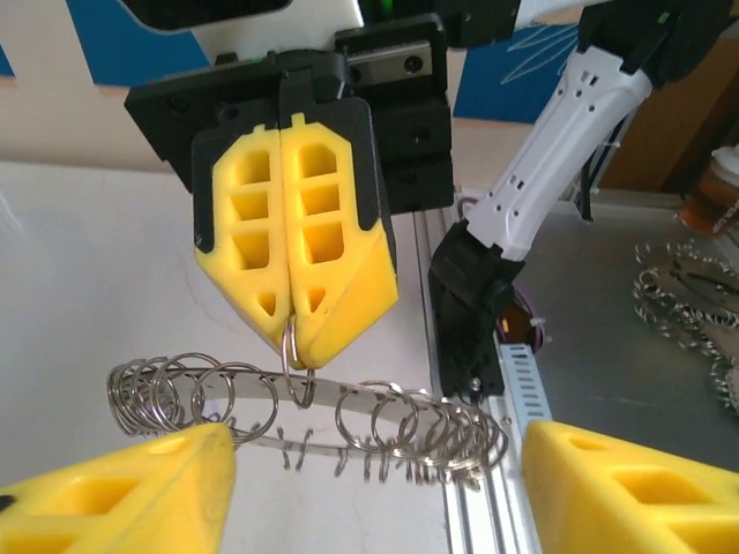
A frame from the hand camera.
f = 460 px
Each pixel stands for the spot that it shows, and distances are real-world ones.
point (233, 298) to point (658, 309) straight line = 65.6 cm.
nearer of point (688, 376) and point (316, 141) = Point (316, 141).
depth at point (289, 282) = 11.4 cm.
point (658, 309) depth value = 61.2 cm.
